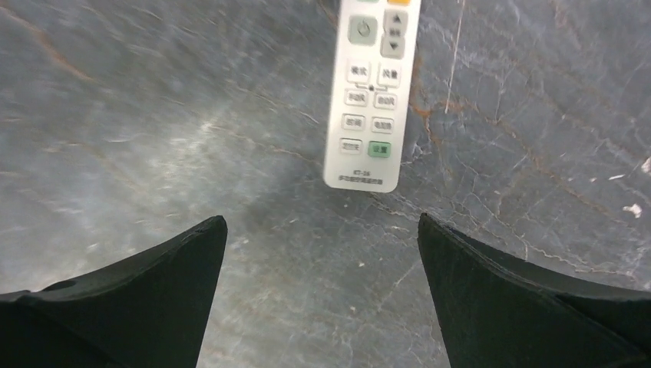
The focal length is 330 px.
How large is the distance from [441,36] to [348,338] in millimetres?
170

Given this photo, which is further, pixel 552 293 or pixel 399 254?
pixel 399 254

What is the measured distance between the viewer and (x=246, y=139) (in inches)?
6.70

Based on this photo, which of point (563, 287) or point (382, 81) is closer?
point (563, 287)

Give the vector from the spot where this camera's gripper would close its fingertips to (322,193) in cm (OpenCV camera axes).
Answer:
(0.1, -1.3, 2.6)

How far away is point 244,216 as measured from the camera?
0.176 m

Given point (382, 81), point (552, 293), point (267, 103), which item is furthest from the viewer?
point (267, 103)

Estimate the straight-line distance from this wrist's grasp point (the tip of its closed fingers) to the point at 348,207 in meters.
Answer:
0.032

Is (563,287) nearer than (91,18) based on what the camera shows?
Yes

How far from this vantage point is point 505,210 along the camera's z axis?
181 mm

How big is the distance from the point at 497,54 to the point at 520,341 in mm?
147

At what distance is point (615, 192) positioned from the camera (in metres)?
0.181

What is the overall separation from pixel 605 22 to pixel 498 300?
174mm

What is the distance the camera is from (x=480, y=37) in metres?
0.167

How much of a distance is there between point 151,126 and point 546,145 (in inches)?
8.17

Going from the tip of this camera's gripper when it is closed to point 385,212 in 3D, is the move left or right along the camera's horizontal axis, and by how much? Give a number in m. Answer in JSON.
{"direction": "right", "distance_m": 0.035}

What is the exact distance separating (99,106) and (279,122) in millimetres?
90

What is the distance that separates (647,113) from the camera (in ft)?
0.577

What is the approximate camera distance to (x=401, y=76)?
0.491 ft

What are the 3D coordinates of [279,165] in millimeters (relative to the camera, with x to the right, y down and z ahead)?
(-23, -10, 173)

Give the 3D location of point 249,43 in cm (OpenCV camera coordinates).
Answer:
(-3.7, -7.0, 16.4)

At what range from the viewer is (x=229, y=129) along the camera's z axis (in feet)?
0.555

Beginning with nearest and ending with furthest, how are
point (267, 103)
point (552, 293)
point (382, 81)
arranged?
1. point (552, 293)
2. point (382, 81)
3. point (267, 103)

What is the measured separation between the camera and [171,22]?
0.529 feet

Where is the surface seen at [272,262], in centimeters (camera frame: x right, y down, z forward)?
(-2.8, 4.2, 18.0)

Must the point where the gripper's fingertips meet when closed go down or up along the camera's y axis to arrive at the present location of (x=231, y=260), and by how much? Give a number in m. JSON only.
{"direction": "down", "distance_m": 0.024}
